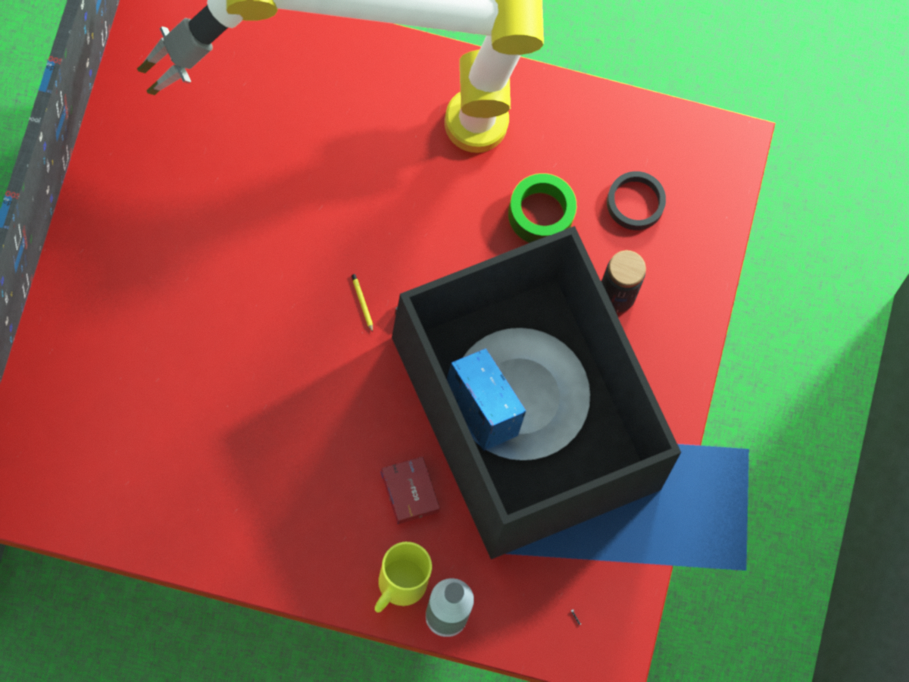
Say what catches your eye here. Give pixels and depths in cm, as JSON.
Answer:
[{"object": "box", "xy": [410, 490], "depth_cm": 490.4}, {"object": "pen", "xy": [362, 301], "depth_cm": 501.4}]

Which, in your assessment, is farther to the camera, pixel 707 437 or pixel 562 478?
pixel 707 437

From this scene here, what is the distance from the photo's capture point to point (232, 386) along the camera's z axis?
4961 millimetres

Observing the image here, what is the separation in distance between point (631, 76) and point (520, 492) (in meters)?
1.23

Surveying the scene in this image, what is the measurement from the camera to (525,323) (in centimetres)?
503.0

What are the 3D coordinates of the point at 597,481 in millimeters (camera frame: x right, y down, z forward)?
(218, 215, 4729)

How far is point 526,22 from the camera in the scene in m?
4.69

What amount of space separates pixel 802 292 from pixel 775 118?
35.0 cm

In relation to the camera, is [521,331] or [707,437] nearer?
[521,331]

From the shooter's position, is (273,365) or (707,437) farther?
(707,437)

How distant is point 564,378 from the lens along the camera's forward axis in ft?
16.39

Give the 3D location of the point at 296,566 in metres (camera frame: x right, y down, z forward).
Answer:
(-0.249, 0.355, 4.878)

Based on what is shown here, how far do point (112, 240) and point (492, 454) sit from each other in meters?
0.71

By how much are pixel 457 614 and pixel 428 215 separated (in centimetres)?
70.9

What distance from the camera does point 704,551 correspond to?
493.7cm

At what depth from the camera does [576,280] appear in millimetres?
4930

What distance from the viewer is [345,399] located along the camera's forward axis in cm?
496.9

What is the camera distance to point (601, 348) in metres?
4.94
